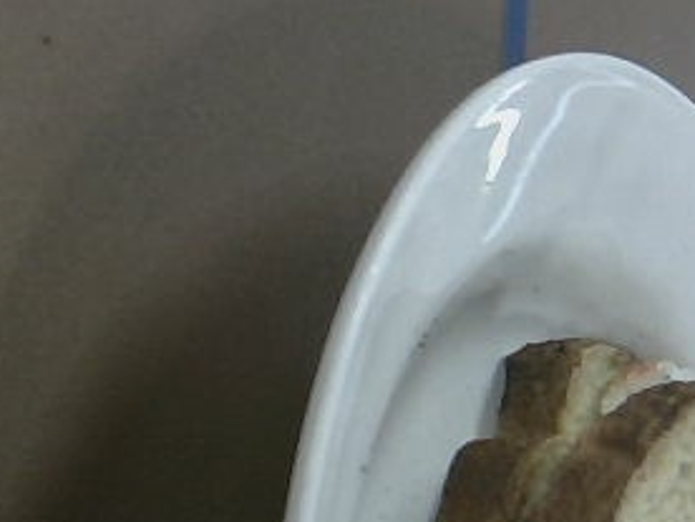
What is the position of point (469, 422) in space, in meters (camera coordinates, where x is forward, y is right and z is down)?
(0.204, 0.021, 0.028)

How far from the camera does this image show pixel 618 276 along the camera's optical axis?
23.9 cm

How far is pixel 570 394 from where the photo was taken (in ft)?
0.663

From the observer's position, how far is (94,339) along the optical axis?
166 mm

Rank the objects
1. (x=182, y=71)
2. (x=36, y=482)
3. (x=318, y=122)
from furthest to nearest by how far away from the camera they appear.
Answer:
(x=318, y=122), (x=182, y=71), (x=36, y=482)

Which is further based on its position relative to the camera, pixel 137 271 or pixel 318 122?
pixel 318 122

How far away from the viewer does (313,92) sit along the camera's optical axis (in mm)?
208

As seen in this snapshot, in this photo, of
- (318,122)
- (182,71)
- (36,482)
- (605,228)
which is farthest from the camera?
(605,228)

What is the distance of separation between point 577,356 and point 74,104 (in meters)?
0.097

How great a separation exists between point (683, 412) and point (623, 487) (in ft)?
0.067

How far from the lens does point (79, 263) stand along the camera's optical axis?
0.540 feet

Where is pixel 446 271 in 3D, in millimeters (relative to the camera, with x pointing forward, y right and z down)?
(186, 16, 2)

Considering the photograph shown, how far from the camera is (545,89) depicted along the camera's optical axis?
20.0cm

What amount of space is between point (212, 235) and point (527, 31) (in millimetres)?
114

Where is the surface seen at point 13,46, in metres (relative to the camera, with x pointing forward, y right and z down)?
(0.159, -0.046, -0.030)

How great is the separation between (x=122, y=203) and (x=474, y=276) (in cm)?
6.2

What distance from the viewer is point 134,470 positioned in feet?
0.557

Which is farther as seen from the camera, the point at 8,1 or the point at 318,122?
the point at 318,122

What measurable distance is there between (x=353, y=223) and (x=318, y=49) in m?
0.032

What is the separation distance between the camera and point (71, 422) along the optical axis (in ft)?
0.529

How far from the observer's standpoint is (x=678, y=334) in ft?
0.846

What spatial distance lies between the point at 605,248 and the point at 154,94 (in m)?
0.099

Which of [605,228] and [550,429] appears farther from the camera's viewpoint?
[605,228]
